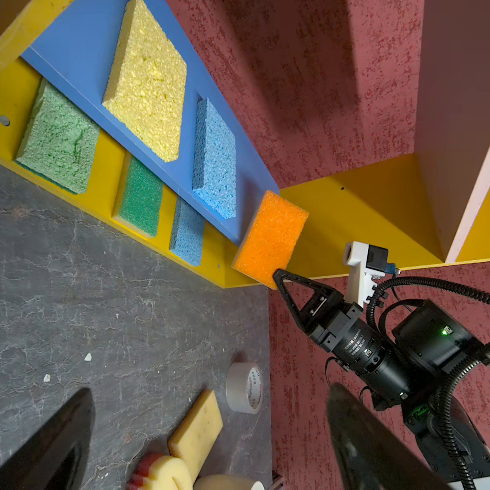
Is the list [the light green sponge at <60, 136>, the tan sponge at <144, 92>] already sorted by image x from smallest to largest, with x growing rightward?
yes
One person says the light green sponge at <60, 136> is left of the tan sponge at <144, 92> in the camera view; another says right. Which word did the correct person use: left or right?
left
